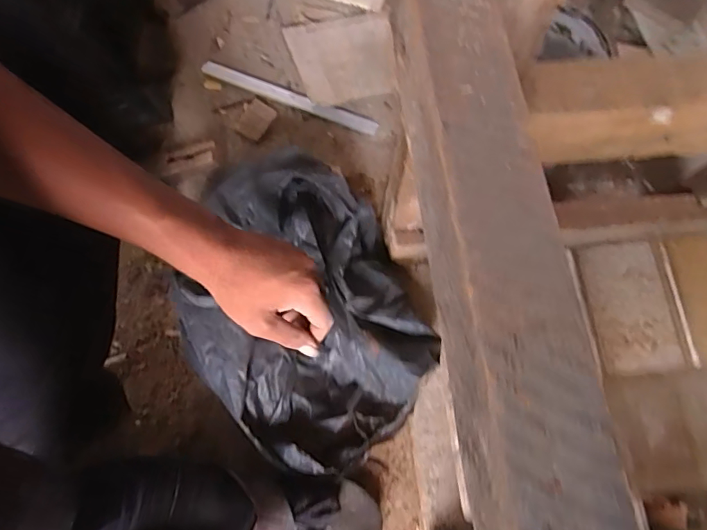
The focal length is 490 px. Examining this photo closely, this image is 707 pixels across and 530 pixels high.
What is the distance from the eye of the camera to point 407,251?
0.499m

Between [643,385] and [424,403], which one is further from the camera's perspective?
[424,403]

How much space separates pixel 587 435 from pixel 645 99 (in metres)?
0.228

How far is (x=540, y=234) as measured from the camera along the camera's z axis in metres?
0.178

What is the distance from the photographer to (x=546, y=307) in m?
0.170

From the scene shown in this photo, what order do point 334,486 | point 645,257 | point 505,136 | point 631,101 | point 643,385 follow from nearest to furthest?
1. point 505,136
2. point 643,385
3. point 631,101
4. point 334,486
5. point 645,257

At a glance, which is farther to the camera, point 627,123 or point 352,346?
point 352,346

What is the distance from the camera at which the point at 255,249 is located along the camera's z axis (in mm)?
395

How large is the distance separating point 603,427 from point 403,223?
33.8cm

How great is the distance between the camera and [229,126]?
2.048ft

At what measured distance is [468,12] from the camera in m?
0.212

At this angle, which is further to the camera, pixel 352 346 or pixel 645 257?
pixel 645 257

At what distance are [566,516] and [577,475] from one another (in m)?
0.013

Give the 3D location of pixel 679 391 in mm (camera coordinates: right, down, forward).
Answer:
(142, 55, 215)

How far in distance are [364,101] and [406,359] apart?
35.8 centimetres

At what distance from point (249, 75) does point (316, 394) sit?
41.9 centimetres

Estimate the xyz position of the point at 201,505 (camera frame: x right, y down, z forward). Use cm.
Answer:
(-13.1, 20.7, 42.5)

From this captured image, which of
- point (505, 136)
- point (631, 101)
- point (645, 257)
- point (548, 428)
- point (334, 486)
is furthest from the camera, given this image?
point (645, 257)

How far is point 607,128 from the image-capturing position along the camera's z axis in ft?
1.010

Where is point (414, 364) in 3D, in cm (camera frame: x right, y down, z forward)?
(5.7, 9.1, 45.4)

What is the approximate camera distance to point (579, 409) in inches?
6.28

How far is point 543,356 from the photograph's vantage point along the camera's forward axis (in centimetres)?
16.5

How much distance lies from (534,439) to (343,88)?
0.579 m
